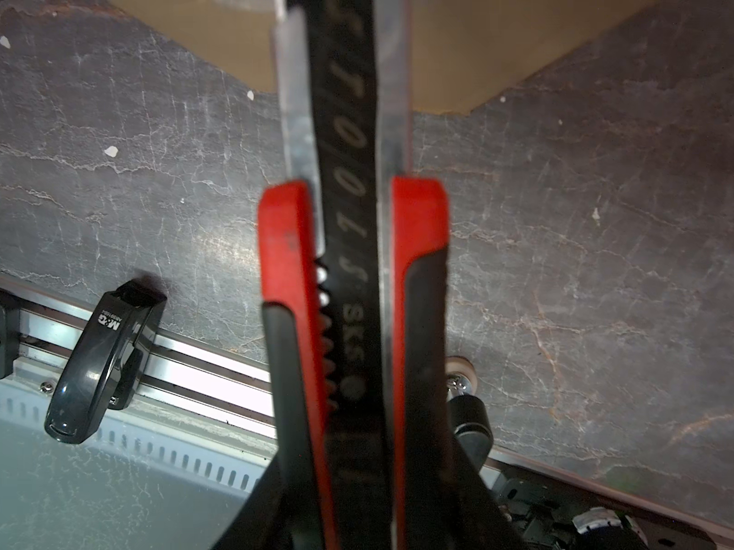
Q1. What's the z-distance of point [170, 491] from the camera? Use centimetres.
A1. Roughly 28.5 cm.

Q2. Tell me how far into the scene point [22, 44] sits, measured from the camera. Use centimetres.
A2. Roughly 18.4 cm.

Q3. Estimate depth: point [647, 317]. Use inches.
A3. Roughly 8.9 in.

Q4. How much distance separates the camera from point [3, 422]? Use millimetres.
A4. Roughly 268 mm.

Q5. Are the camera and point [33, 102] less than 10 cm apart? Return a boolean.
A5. False

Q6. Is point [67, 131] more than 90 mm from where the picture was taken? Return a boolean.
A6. True

